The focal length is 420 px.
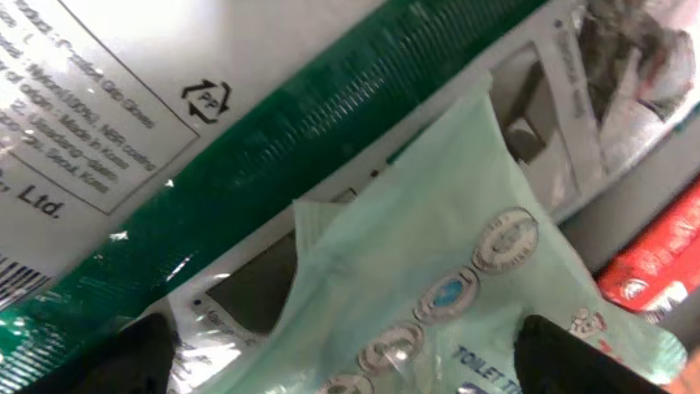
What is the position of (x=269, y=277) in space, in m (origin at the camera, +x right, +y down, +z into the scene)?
(-0.018, 0.018, 0.095)

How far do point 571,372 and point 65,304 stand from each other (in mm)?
96

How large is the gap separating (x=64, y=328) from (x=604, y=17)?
0.134 metres

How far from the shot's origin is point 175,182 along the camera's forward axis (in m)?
0.079

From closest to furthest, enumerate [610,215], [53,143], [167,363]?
[53,143], [167,363], [610,215]

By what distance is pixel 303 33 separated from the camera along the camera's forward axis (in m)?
0.075

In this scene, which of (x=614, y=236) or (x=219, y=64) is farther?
(x=614, y=236)

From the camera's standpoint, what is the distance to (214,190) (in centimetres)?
8.2

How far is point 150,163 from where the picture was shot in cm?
7.7

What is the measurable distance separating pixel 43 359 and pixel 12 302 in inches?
0.57

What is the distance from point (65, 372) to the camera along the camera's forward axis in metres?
0.065

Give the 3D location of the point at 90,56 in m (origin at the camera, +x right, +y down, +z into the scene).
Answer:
(-0.042, -0.023, 0.067)

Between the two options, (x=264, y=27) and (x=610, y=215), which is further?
(x=610, y=215)

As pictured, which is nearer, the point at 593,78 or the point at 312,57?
the point at 312,57

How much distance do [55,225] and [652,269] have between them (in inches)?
6.33

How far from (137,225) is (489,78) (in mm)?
78

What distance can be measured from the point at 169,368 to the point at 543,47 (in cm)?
11.2

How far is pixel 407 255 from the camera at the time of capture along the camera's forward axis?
0.092 metres

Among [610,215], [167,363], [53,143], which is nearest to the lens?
[53,143]

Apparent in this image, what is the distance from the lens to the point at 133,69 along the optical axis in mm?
69

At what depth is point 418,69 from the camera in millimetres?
84

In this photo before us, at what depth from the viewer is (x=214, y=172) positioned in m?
0.081

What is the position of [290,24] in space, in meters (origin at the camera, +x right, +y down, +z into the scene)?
(-0.011, -0.031, 0.074)
